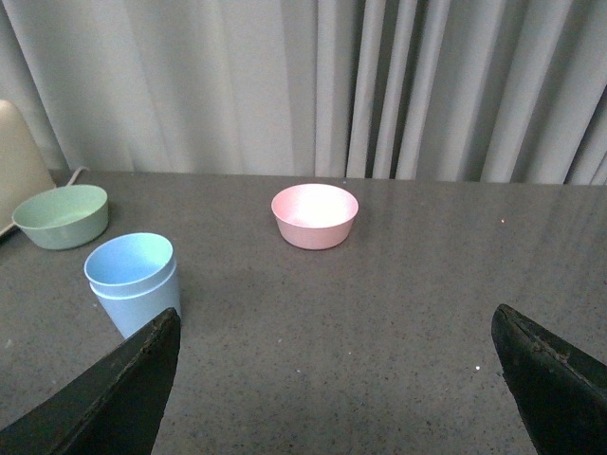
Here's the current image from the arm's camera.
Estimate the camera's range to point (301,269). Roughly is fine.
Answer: About 19 in from the camera.
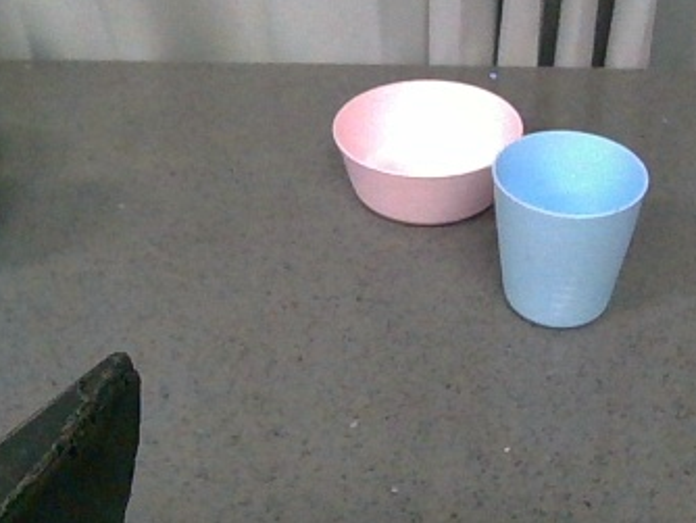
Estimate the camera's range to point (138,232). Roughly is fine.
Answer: About 20 in from the camera.
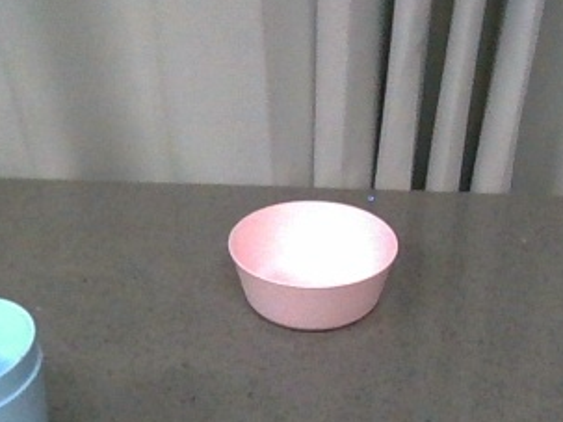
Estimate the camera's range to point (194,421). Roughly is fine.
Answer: About 17 in from the camera.
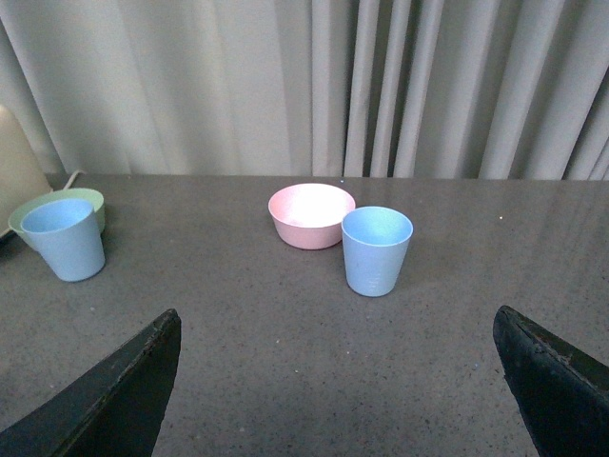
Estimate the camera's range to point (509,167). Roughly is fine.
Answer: About 26 in from the camera.
